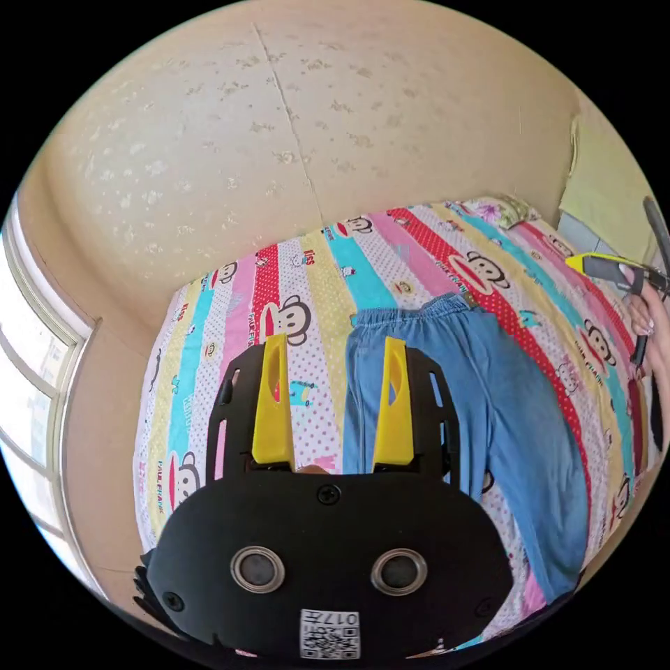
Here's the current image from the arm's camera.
**Check which of the surface at 352,218 and the surface at 216,336 is farther from the camera.**
the surface at 352,218

**Camera-to-surface at 371,432 range in mm?**
336 millimeters

**I need to know which of the surface at 177,414 and the surface at 512,351 is farther from the camera.**
the surface at 177,414

**Which has the larger distance to the camera, the surface at 267,308 or the surface at 276,207?**
the surface at 276,207

**Checking: how far is the surface at 352,218 from the surface at 267,308 in mm?**
602 millimeters

**Tell me how far it is between the surface at 177,414 and the surface at 512,351. Give it in mm.**
930 millimeters

